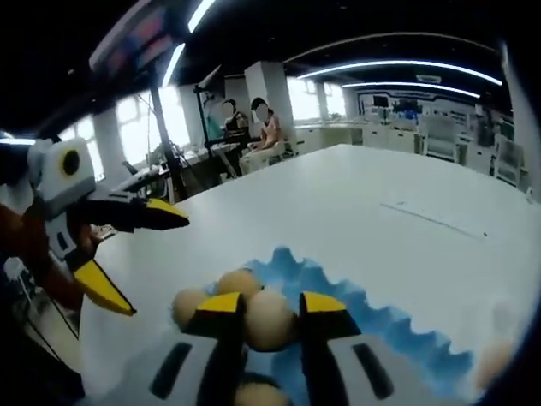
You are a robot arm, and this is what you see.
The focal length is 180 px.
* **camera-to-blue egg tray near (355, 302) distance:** 11.8 centimetres
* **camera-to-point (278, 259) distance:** 19.2 centimetres
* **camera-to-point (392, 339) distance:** 8.0 centimetres
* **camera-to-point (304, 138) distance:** 313.2 centimetres
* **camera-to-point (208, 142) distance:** 159.7 centimetres
